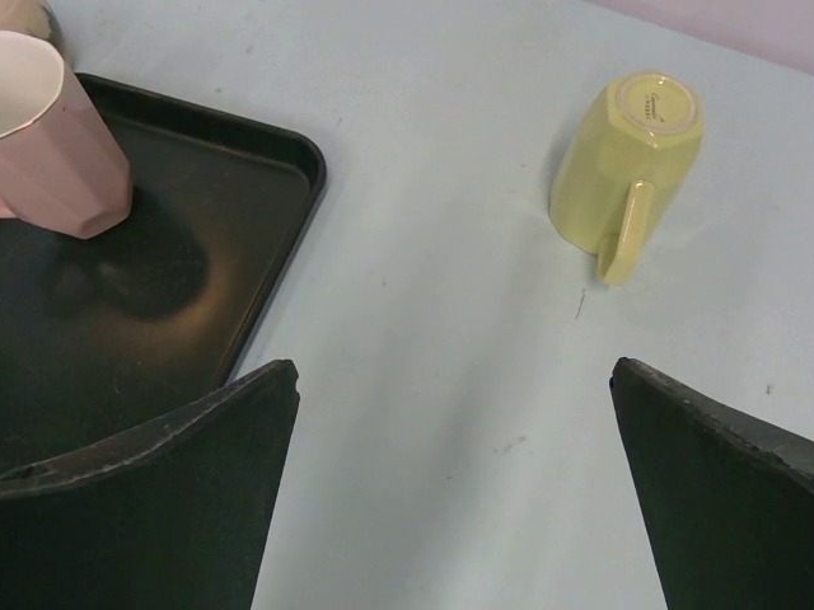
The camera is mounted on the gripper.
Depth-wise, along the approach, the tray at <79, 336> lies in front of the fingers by 12.7 centimetres.
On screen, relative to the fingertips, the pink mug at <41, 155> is higher.
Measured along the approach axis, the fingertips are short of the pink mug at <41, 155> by 17.6 centimetres.
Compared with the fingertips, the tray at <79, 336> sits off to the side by 24.5 centimetres left.
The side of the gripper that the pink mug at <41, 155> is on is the left.
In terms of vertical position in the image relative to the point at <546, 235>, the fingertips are further down.
